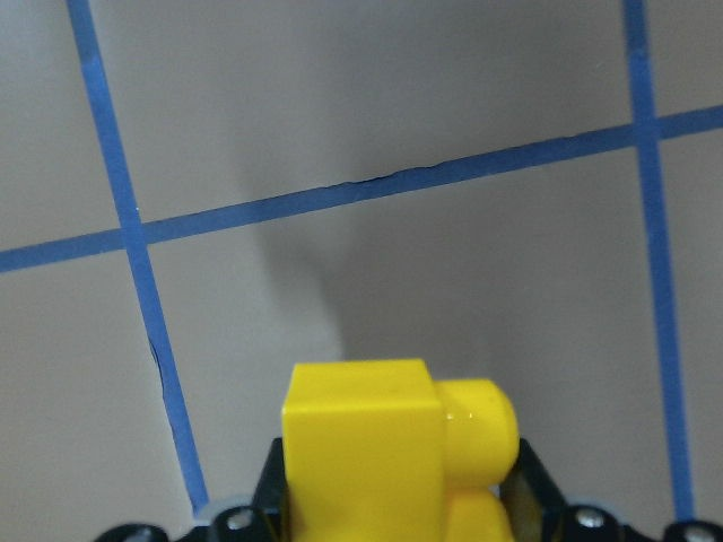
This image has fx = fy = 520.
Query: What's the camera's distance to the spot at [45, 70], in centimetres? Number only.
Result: 24.1
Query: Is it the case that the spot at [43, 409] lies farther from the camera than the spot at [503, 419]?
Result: Yes.
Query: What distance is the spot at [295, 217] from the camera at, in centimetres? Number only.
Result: 24.7
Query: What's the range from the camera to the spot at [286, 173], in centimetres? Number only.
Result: 24.3
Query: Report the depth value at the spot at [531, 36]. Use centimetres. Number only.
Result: 23.1
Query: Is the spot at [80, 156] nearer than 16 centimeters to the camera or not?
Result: No.
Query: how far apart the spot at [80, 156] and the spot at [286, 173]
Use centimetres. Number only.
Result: 9.8
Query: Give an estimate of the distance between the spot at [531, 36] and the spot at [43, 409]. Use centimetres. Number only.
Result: 29.7
